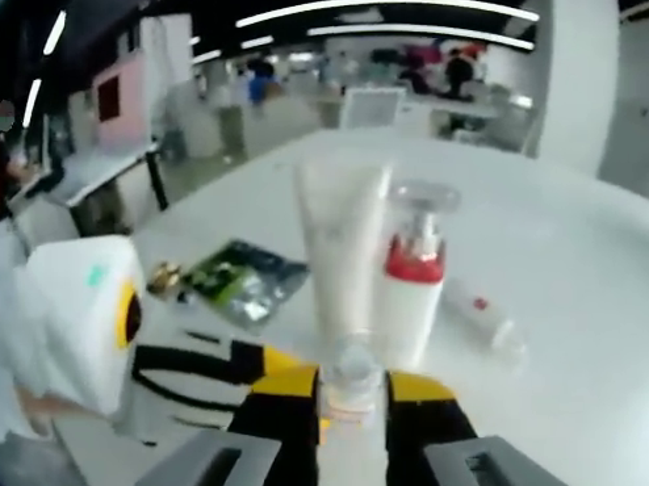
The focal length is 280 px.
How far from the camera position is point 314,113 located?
237.6 cm

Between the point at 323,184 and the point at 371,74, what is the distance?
11.995 ft

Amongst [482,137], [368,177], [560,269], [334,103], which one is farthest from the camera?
[334,103]

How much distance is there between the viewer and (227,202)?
548 mm

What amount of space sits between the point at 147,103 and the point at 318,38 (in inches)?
138.54

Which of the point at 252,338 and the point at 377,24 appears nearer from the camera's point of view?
the point at 252,338

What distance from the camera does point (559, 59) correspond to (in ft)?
4.57

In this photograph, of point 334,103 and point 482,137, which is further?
point 334,103

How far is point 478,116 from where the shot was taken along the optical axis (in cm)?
191.5

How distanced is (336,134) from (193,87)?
9.431ft

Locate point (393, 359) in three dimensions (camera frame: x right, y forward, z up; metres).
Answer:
(0.053, 0.205, -0.093)

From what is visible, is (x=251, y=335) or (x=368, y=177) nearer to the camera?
(x=368, y=177)

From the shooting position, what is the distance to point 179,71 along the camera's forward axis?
292.2 cm

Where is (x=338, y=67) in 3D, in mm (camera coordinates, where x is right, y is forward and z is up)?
(127, 3169, 2314)

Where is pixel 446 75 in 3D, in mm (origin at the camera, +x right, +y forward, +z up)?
(1467, 2801, 2115)

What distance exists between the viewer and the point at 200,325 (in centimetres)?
28.6

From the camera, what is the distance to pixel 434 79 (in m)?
2.87

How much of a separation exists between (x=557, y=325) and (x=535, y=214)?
299 millimetres

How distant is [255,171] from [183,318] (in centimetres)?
48.0

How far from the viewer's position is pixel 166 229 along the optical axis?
1.578 feet

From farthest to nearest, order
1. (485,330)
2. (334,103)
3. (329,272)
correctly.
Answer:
(334,103)
(485,330)
(329,272)

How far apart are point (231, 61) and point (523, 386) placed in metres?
4.25

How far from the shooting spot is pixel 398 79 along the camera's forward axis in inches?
117.34
